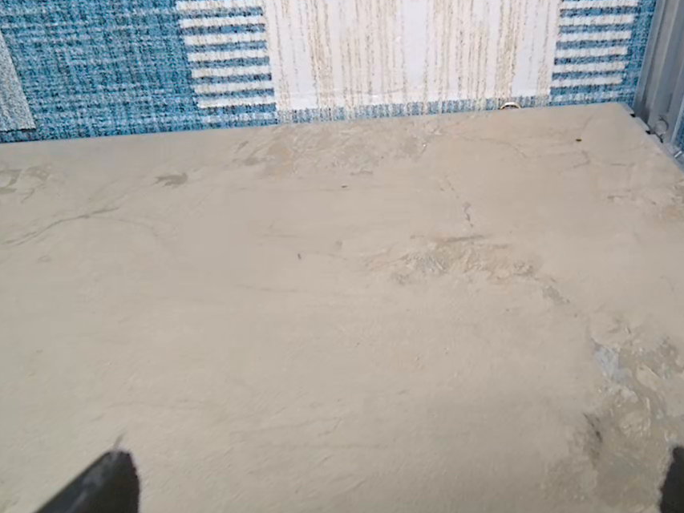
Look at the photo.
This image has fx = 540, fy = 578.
What is the depth value of the spot at [7, 45], in m?
0.460
the spot at [393, 379] further than 0.12 m from cam
yes
Could you estimate how far the spot at [138, 426] is from the camera, in m?
0.265
